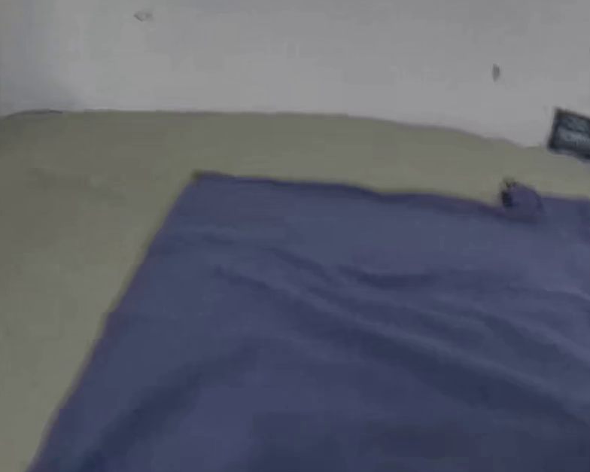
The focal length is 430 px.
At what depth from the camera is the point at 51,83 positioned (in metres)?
1.16

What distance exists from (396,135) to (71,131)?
2.459 ft

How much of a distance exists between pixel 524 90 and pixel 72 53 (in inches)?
51.48

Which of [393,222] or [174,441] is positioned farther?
[393,222]

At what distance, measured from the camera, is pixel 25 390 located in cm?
26.4

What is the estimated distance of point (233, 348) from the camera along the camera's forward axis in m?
0.31

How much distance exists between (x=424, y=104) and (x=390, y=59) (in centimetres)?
15.7

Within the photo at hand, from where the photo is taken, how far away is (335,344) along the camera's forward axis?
1.041 feet

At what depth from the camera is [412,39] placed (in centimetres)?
105.7

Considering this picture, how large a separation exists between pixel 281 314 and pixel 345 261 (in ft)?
0.34

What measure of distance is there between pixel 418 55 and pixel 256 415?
3.541 feet

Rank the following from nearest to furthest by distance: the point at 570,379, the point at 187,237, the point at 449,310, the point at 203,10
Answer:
the point at 570,379, the point at 449,310, the point at 187,237, the point at 203,10

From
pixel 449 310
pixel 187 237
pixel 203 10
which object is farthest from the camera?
pixel 203 10

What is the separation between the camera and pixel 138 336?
0.32m

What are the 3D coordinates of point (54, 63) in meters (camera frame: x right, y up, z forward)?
(-0.732, 0.546, 1.131)

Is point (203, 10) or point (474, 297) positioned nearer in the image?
point (474, 297)

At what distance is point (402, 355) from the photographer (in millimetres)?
308

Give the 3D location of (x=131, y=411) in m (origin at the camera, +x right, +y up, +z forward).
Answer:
(-0.111, -0.110, 0.253)

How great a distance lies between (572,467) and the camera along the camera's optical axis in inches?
8.16

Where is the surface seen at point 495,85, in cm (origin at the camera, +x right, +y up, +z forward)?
(54.8, 44.9, 109.0)

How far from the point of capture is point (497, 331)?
33.4 cm

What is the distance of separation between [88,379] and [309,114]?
3.108 feet

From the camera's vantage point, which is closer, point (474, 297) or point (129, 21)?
point (474, 297)
